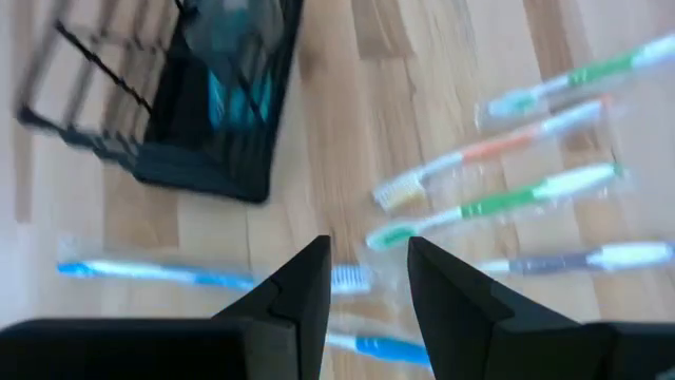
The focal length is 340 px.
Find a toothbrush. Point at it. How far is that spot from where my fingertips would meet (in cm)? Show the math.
Where the fingertips would meet: at (370, 250), depth ≈ 10.9 cm
Toothbrush: at (582, 178), depth ≈ 23.2 cm
Forward = object depth − fingertip depth = 23.2 − 10.9 = 12.3 cm
Right of the fingertips ≈ 15.7 cm
Down from the fingertips ≈ -2.7 cm
Straight-line distance = √(forward² + right² + down²) = √(12.3² + 15.7² + (-2.7)²) = 20.1 cm
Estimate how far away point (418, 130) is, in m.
0.236
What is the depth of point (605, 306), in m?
0.220
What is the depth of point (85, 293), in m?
0.207
